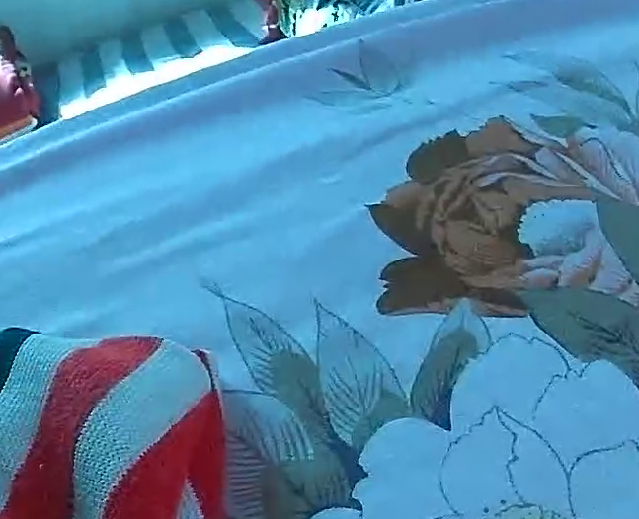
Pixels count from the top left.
How far off is the point at <134, 103> from whoever took this picture? In m, please. A rough figure will do. Format: JSON
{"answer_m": 0.42}

How far off is the point at <299, 51> from whoever took this picture? In m, please. A rough figure will do. Format: JSON
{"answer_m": 0.42}

How far off is the point at <76, 356> from whoever took this picture? In m, please. A rough figure will do. Format: JSON
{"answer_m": 0.19}

How far off is the point at <611, 491> from whoever took this picture? In m, please. A rough figure will do. Format: JSON
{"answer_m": 0.17}

How far off is the point at <246, 328> from whoever took this picture? In m, please. A rough figure will do. Format: JSON
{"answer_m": 0.24}

How far off is the point at <417, 420> from whoever took this picture? In m, please. A rough figure will do. Format: JSON
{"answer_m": 0.20}

the camera and the point at <177, 28> more than 3 meters apart? Format: JSON
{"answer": false}

